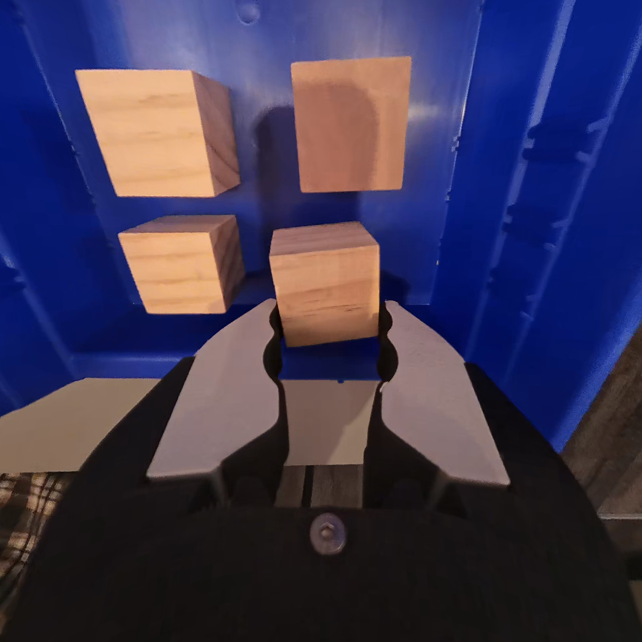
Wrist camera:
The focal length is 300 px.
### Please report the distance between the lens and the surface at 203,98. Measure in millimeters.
~109 mm

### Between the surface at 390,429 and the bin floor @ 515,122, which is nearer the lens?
The surface at 390,429

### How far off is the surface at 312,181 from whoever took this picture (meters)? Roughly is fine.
~0.11 m

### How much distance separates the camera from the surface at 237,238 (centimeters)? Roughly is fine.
~16 cm

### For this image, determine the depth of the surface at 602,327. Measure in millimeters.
~75 mm

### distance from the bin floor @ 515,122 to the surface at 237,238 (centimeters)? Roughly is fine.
~13 cm

